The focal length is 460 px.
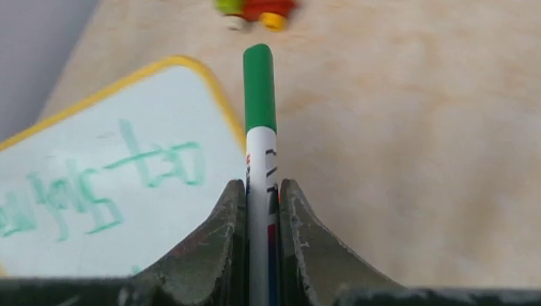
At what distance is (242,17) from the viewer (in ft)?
1.97

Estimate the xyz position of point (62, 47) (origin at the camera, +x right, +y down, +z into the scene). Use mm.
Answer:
(-418, -213, 925)

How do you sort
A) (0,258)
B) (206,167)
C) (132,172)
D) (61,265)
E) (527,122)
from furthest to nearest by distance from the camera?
(0,258), (61,265), (527,122), (132,172), (206,167)

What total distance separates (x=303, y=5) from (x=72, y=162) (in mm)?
342

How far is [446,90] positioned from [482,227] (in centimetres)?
13.1

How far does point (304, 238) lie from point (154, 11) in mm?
749

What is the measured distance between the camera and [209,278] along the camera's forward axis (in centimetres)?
7.2

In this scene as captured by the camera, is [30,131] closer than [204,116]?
No

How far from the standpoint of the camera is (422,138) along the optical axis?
426mm

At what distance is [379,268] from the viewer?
411 millimetres

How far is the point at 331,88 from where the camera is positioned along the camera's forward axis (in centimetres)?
50.4

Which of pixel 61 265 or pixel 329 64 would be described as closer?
pixel 61 265

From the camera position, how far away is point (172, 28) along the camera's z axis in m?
0.72

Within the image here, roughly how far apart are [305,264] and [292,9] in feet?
1.76

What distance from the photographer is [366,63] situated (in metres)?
0.49

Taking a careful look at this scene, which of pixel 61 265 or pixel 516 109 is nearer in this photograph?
pixel 516 109

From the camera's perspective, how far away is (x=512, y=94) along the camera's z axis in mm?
391

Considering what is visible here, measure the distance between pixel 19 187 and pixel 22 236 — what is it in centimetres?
6.0

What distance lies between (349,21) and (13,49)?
668mm

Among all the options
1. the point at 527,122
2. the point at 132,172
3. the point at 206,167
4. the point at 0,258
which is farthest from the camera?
the point at 0,258

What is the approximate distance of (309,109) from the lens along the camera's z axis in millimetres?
512

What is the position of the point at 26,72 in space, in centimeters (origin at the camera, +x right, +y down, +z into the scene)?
(-47.2, -15.6, 89.1)

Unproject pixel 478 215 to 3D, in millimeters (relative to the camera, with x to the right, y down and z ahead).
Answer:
(171, 51, 377)
